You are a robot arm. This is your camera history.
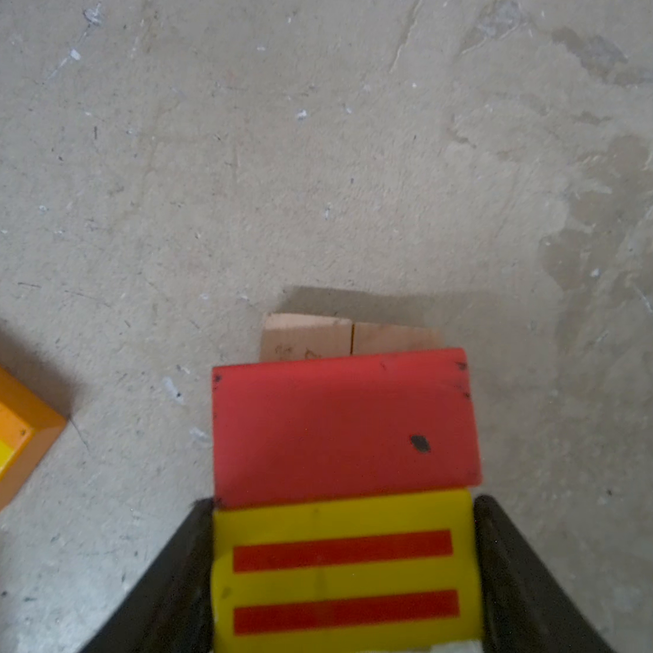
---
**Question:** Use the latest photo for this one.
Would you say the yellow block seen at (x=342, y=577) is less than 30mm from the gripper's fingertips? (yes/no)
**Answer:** Yes.

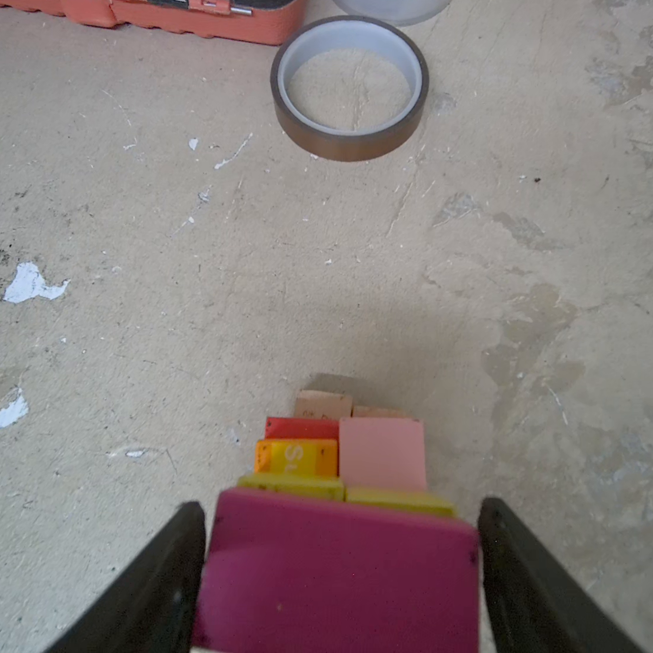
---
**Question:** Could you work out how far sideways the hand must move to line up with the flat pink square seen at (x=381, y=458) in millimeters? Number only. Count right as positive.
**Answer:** +16

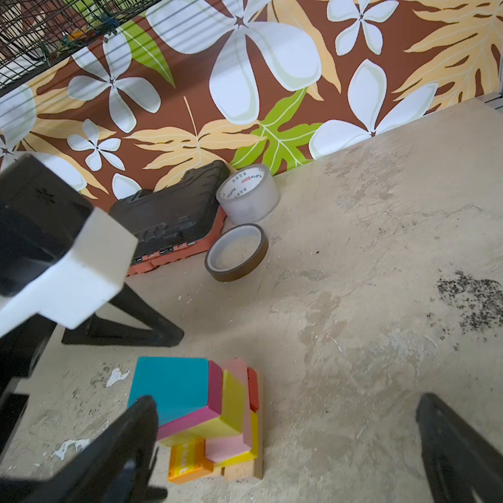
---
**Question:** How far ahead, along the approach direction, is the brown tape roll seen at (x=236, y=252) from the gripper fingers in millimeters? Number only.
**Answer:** 302

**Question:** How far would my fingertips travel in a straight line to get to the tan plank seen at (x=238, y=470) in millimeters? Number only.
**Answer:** 151

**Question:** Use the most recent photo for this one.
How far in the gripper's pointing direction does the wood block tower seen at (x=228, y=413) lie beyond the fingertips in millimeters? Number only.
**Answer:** 58

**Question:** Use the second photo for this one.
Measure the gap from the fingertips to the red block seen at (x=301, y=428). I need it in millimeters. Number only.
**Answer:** 56

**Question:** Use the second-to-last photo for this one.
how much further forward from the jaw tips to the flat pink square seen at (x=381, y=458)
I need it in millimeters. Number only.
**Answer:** 37

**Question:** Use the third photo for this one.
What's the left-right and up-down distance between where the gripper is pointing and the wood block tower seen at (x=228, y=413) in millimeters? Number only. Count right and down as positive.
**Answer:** [-35, +84]

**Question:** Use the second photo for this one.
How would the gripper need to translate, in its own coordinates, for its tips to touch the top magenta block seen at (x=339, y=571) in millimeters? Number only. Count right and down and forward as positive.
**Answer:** [+1, +1, -10]

